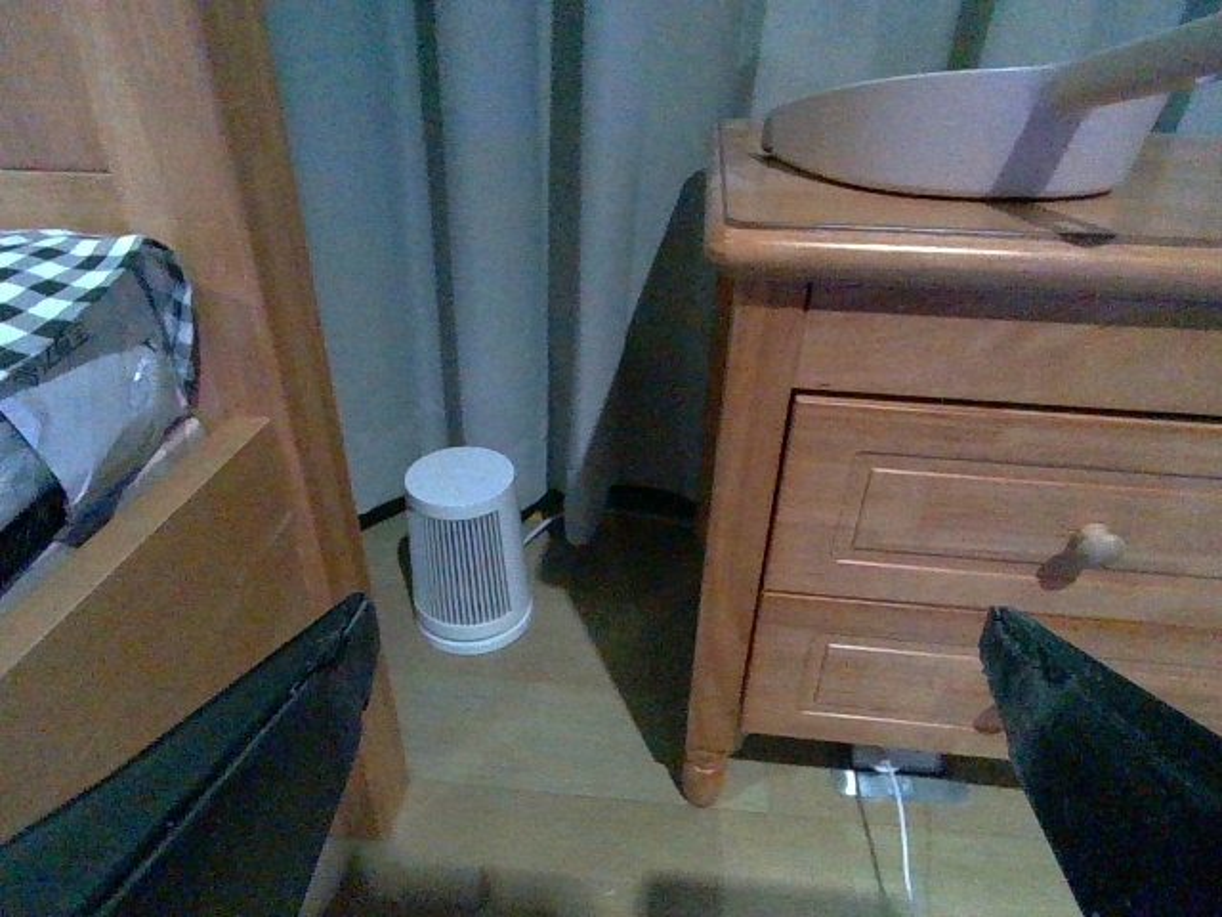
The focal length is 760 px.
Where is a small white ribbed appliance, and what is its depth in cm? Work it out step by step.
Position in the image: (468, 549)
Opposite edges: (452, 447), (479, 651)
Span in the image = √((479 - 452)² + (651 - 447)²) = 206 px
True span ≈ 21.9 cm
Depth = focal length × true span / span in the image = 760 × 21.9 / 206 = 80.8 cm
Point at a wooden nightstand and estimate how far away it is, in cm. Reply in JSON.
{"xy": [917, 497], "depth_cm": 44.9}
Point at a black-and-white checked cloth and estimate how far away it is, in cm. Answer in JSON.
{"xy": [69, 283], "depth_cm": 31.4}
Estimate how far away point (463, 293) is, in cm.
81.1
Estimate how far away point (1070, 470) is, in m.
0.429
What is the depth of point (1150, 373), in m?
0.391
